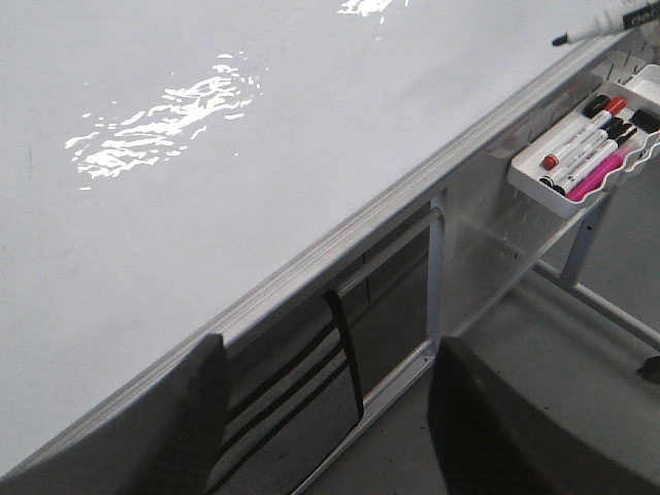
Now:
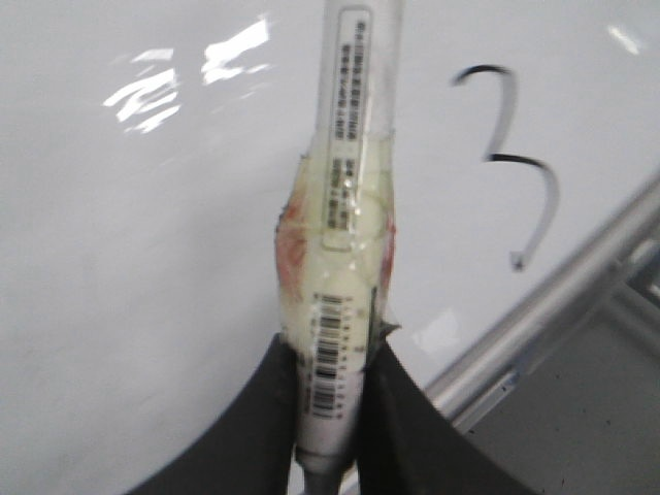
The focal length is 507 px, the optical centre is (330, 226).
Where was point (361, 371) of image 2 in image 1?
moved
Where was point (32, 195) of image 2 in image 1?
out of view
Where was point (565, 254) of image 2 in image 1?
[393, 179]
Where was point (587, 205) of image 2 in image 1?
[406, 144]
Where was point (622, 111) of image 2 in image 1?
[425, 77]
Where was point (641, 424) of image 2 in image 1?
[580, 408]
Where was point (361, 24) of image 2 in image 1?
out of view
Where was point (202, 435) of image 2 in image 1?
on the gripper
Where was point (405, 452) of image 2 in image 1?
on the gripper
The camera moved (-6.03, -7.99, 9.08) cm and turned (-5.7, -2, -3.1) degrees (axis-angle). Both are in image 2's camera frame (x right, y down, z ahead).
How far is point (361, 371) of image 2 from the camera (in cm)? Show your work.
Same point in image 1: it moved, so can't triangulate
Depth: about 9.7 cm
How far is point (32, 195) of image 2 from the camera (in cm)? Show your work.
Same point in image 1: out of view, so can't triangulate
Depth: about 15.0 cm
